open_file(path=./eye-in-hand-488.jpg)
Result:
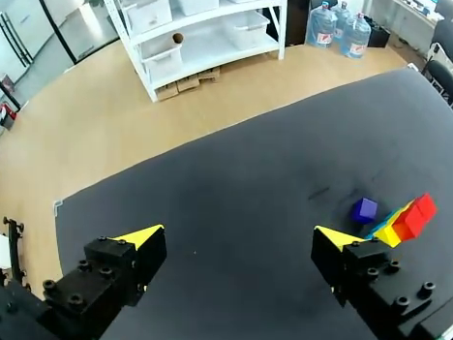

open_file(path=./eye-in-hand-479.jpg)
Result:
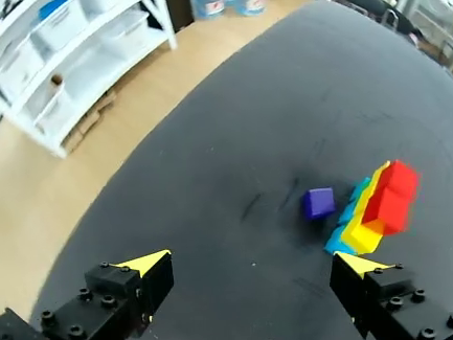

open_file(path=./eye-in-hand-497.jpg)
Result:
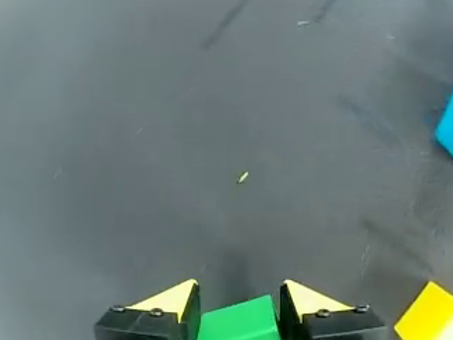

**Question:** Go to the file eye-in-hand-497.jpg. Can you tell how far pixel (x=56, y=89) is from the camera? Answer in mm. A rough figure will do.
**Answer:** About 133mm from the camera.

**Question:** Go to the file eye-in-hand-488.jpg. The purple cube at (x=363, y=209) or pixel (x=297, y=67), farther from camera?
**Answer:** Pixel (x=297, y=67) is the more distant one.

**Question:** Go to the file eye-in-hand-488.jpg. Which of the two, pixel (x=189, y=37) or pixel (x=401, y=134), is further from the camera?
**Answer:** I think pixel (x=189, y=37).

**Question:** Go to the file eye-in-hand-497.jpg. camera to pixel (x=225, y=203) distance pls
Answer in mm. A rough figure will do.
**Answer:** Approximately 123mm.

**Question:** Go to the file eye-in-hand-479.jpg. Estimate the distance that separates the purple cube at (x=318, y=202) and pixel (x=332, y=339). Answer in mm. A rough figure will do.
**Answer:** Close to 187mm.

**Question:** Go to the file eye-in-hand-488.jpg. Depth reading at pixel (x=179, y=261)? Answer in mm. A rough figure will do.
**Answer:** Pixel (x=179, y=261) sits about 291mm away.

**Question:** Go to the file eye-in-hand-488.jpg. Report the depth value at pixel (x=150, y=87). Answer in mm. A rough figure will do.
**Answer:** Close to 1301mm.

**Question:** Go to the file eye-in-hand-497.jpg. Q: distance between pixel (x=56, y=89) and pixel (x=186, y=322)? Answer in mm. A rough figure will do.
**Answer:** Roughly 129mm in a straight line.

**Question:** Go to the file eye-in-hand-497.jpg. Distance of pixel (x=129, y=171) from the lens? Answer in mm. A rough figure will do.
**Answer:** 128mm or so.

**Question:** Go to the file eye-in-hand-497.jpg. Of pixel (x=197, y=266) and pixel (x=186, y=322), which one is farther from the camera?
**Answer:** Pixel (x=197, y=266), I'd say.

